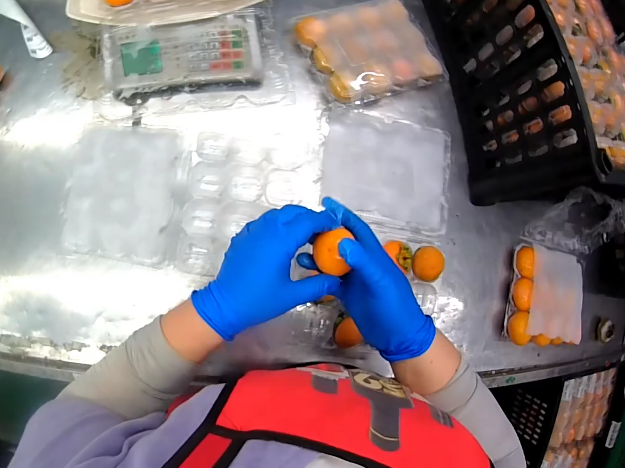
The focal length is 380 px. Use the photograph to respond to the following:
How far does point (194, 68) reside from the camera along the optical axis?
1.588 feet

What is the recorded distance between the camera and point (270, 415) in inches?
9.05

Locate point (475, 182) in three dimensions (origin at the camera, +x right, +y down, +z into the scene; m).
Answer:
(0.266, -0.084, 0.566)

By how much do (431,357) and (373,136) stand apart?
33.8 centimetres

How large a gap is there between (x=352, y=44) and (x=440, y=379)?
18.01 inches

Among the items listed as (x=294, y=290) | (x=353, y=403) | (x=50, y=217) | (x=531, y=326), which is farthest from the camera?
(x=531, y=326)

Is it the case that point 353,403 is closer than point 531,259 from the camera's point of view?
Yes

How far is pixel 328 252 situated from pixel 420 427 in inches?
7.11

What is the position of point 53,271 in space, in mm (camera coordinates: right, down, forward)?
(-380, 52, 465)

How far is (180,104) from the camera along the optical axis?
1.693 feet

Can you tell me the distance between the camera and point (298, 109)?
546mm

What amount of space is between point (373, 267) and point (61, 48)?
598 mm

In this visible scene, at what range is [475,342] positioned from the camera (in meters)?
0.577

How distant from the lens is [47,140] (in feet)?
1.531

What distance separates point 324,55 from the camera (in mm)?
517

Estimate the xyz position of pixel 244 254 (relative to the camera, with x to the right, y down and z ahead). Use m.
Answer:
(-0.063, 0.019, 0.346)

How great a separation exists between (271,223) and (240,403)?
0.565 ft

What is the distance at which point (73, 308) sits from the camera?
474 millimetres

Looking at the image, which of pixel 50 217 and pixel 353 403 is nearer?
pixel 353 403

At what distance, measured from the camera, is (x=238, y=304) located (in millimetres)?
329

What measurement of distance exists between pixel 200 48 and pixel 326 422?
0.481 metres

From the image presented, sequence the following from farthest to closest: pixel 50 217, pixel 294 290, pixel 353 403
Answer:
pixel 50 217 → pixel 294 290 → pixel 353 403
